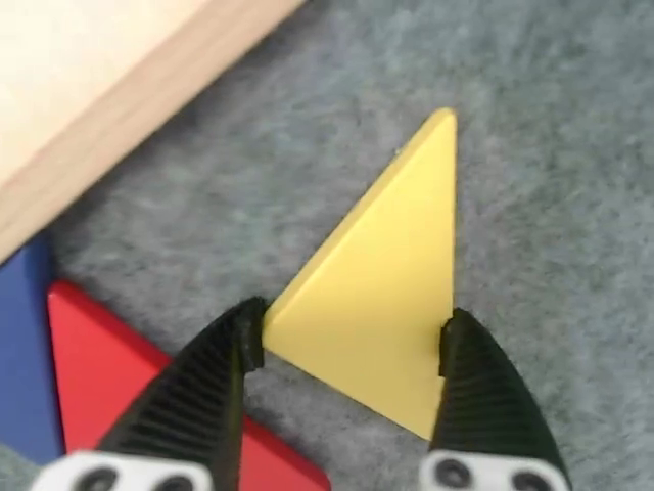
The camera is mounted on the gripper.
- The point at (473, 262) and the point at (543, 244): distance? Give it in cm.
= 1.9
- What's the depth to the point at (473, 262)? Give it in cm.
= 12.3
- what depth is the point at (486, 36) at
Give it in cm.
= 10.2
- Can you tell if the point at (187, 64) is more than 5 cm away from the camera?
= yes
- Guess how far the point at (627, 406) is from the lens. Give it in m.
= 0.148
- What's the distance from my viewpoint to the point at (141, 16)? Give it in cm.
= 8.9
